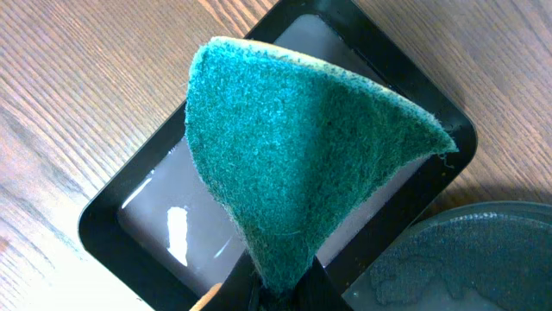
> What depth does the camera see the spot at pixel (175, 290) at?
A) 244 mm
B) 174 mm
A) 244 mm
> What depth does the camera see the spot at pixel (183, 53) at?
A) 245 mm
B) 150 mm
A) 245 mm
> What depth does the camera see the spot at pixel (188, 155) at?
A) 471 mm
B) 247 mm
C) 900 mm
B) 247 mm
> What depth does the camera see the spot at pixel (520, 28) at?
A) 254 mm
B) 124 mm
A) 254 mm
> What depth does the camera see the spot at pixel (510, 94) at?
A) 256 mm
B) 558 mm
A) 256 mm
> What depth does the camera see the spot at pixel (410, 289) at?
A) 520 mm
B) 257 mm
B) 257 mm
